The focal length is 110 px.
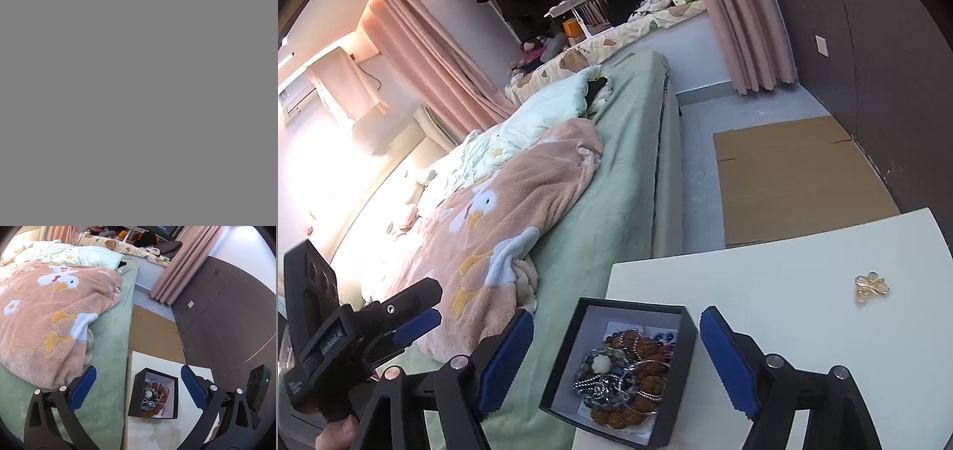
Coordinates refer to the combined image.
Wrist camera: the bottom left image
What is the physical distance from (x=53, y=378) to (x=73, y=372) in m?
0.048

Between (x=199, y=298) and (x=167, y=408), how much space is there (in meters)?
1.352

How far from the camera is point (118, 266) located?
2.119ft

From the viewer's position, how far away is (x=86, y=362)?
0.229 metres

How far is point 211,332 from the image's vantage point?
87.8 centimetres

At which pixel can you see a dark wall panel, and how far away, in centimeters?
[223, 312], 76.6 centimeters

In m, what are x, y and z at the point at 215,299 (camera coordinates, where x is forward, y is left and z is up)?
(0.898, -0.856, 0.410)

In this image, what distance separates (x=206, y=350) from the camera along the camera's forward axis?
34.60 inches

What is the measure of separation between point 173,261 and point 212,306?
81.5 centimetres

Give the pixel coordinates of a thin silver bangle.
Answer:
(162,398)

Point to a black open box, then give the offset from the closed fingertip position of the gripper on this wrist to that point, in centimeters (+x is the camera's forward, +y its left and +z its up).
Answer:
(138, 391), offset (8.5, 0.0, -8.9)

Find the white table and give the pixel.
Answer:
(164, 432)

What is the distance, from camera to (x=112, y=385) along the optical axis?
0.239m

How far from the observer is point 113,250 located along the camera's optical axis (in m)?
1.129

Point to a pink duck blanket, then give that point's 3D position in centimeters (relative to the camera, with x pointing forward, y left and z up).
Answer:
(52, 312), at (18.0, 19.9, 5.6)

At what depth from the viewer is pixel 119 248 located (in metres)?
1.114

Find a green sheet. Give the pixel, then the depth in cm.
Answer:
(107, 346), 29.9 cm

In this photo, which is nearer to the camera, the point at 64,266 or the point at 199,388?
the point at 199,388

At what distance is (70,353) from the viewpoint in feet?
0.616

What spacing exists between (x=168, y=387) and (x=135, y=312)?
1.084 meters

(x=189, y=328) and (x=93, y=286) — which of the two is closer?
(x=93, y=286)

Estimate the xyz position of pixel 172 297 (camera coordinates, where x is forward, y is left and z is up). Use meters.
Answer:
(1.592, -0.564, 0.640)

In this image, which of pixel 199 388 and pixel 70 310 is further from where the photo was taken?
pixel 70 310
